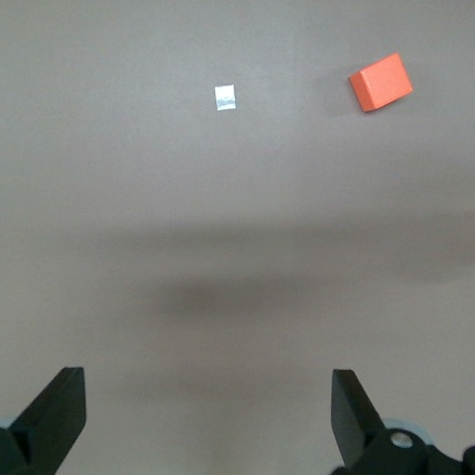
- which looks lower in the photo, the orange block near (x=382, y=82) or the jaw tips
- the jaw tips
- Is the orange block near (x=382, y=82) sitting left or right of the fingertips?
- right
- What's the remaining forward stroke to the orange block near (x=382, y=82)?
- 34.7 cm
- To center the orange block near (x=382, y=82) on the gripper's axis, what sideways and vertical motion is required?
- right 18.2 cm; up 19.5 cm
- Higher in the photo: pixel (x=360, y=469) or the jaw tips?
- the jaw tips
